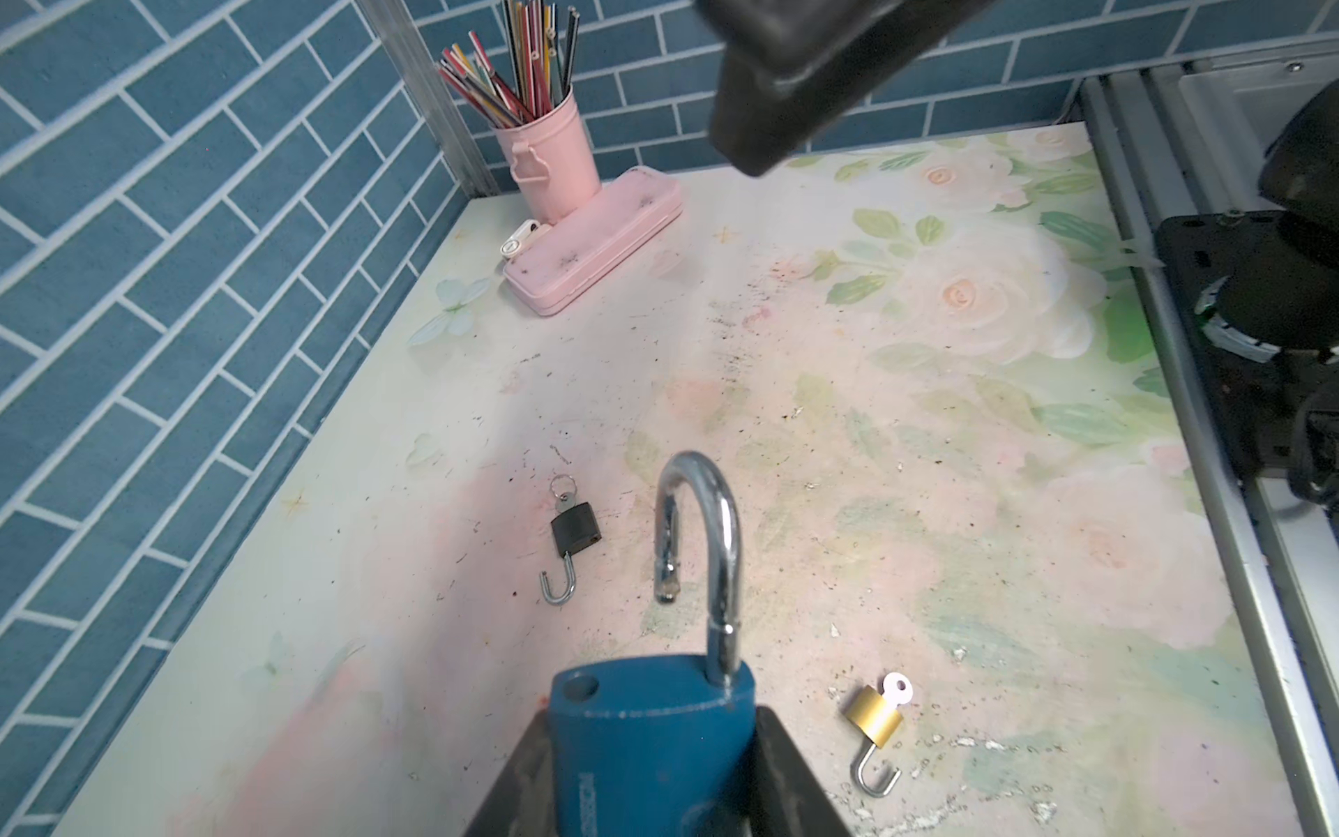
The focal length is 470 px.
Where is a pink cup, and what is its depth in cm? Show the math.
Position in the image: (546, 149)
Endpoints: (515, 180), (589, 146)
Apparent size = √((589 − 515)² + (180 − 146)²) = 81 px
True size ≈ 8.8 cm
Depth = focal length × true size ÷ apparent size = 470 × 8.8 ÷ 81 = 51.1 cm
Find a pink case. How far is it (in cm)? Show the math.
Position in the image: (602, 234)
Endpoints: (520, 297), (671, 177)
Apparent size = √((671 − 520)² + (297 − 177)²) = 193 px
True size ≈ 20.6 cm
Depth = focal length × true size ÷ apparent size = 470 × 20.6 ÷ 193 = 50.2 cm
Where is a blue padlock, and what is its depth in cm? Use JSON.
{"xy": [648, 719], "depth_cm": 8.0}
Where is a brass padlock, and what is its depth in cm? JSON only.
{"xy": [876, 710], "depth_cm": 24.3}
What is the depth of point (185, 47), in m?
0.404
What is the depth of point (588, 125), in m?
0.615
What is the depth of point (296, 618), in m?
0.385
